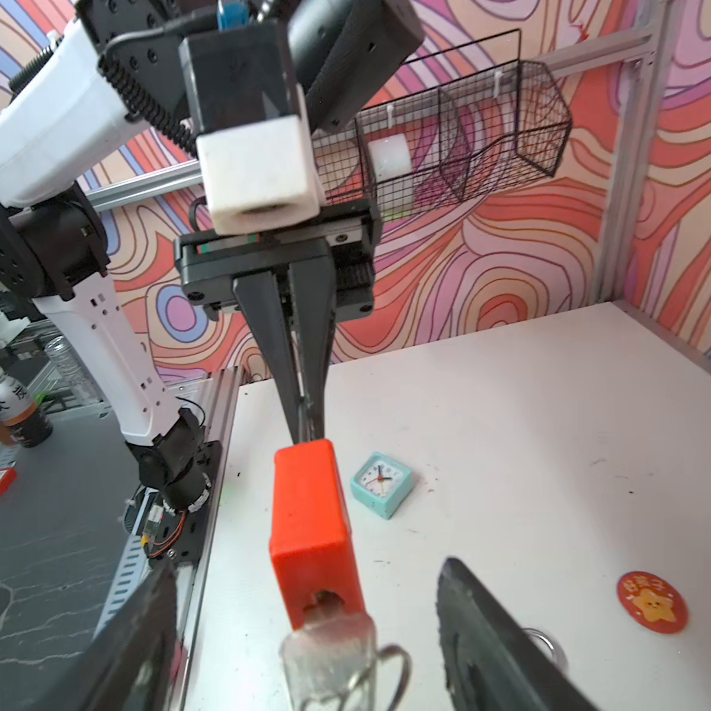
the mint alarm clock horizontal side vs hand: right
